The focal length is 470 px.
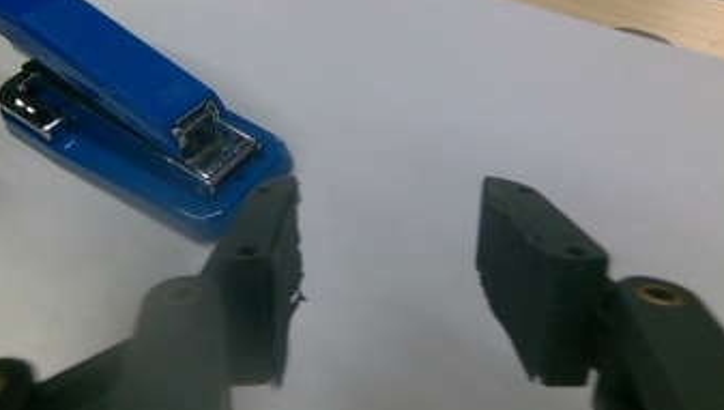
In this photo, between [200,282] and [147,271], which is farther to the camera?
[147,271]

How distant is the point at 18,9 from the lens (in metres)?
0.16

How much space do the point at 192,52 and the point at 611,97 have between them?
0.20 meters

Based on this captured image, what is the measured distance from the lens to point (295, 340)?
0.14 m

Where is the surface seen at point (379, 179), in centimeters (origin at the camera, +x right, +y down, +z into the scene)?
(0.6, -1.0, 17.7)

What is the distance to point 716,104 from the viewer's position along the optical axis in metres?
0.20

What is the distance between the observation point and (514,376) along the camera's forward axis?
0.13 meters

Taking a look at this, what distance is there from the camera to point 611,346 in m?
0.07

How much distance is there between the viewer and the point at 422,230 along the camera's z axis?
0.16 meters

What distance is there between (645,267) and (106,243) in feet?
0.59

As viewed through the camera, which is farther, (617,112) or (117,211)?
(617,112)

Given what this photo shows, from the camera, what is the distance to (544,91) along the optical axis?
20.5 cm

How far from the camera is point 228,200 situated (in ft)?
0.52

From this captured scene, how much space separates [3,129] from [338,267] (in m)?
0.17

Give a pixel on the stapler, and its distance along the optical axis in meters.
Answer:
(123, 106), 0.151 meters

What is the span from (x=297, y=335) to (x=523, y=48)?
0.567 feet

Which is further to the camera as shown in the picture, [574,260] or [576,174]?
[576,174]

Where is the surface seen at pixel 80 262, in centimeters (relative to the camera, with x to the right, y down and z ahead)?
(-9.7, 2.0, 15.8)
